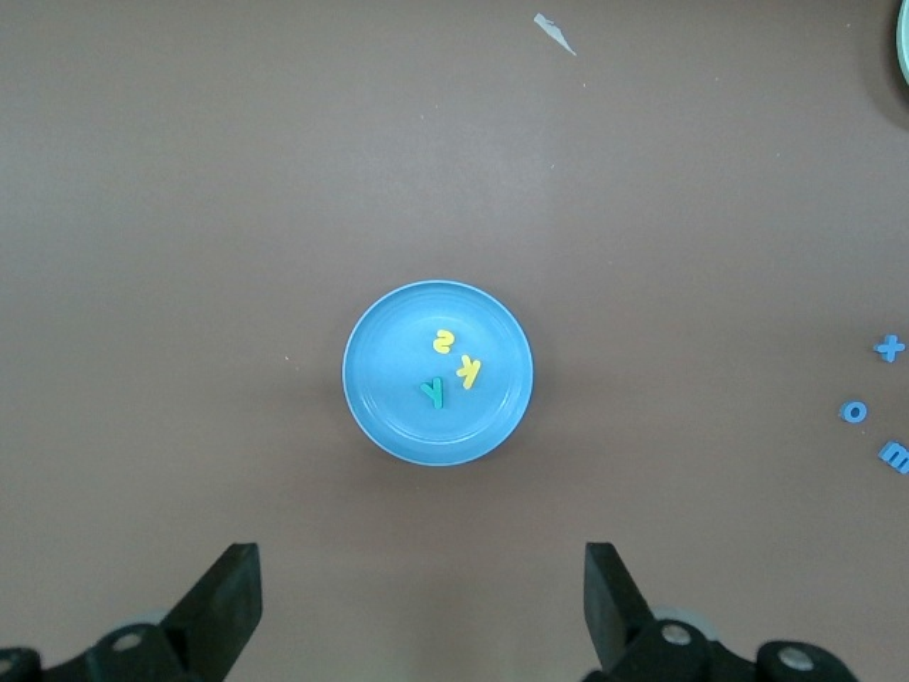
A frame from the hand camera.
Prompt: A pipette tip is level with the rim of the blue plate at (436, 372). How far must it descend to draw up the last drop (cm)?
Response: 1.9 cm

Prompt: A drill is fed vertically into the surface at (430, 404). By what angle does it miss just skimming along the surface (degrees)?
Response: 85°

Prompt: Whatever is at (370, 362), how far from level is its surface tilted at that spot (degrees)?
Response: 19°

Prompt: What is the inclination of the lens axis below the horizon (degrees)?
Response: 82°

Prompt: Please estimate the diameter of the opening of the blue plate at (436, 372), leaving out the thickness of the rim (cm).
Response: 18.5 cm

